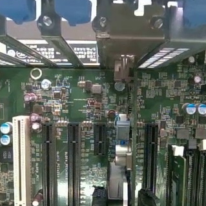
- What is the direct line distance between pixel (83,70) and the motherboard near (73,95) (mm)?
- 22 millimetres
- Tell me if pixel (112,26) is farther away than the motherboard near (73,95).
- no
- pixel (119,4) further from lens than pixel (142,173)
- no
- What distance is pixel (73,133) from the camera at (mm)?
- 204 millimetres
- Which of pixel (145,59) and pixel (83,70) is the camera farther from?
- pixel (83,70)
- Tell me the distance from the camera to pixel (59,197). (Unit: mm)
- 206 millimetres
- Next, the distance between pixel (119,4) and pixel (145,59). (Unit: mm)
- 59 millimetres
- Give the 3D distance separating pixel (112,26) and pixel (73,133). (Unit: mm)
- 124 millimetres
